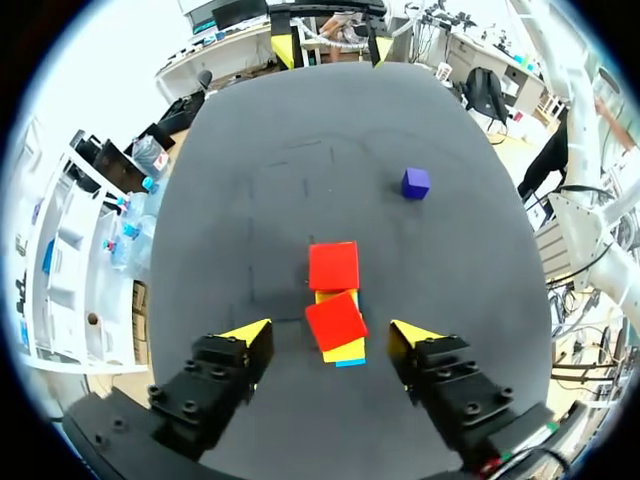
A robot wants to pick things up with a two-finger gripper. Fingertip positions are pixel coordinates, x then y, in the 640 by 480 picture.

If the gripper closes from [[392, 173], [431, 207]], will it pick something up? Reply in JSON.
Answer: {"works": true}

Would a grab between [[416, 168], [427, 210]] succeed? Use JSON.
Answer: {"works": true}

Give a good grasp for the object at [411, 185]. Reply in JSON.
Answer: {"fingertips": [[391, 193], [434, 186]]}

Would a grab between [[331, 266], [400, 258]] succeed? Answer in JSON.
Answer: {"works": false, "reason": "finger_hits_object"}

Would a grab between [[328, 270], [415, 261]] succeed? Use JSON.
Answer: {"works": false, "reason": "finger_hits_object"}

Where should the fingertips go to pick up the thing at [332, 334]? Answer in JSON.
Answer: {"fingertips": [[299, 303], [371, 295]]}

